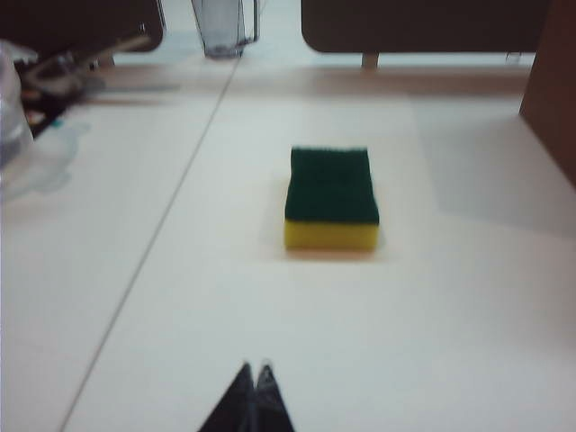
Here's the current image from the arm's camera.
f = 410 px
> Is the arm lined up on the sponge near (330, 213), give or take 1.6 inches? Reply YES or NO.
NO
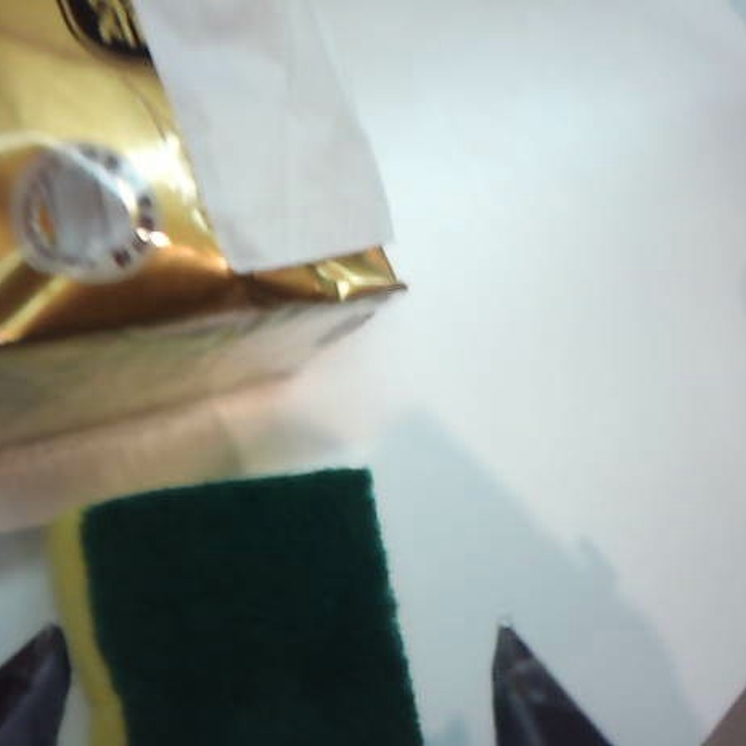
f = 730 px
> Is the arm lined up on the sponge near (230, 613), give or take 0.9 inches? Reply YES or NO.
NO
